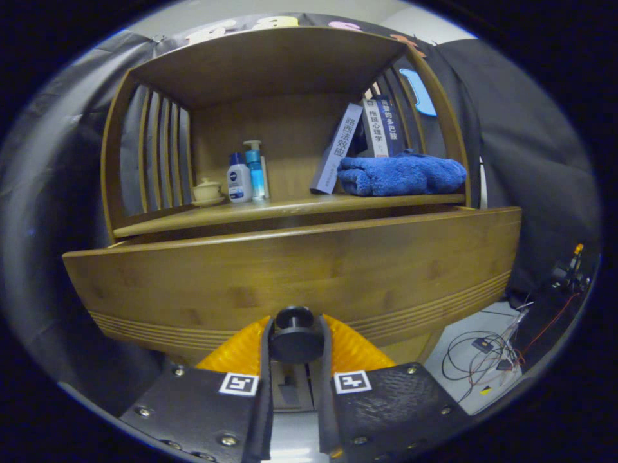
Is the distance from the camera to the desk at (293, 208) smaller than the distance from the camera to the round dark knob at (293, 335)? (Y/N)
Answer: N
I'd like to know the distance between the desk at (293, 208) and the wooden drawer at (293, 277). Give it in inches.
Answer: 4.6 inches
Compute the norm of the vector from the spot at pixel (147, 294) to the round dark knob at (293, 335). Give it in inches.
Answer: 5.0 inches
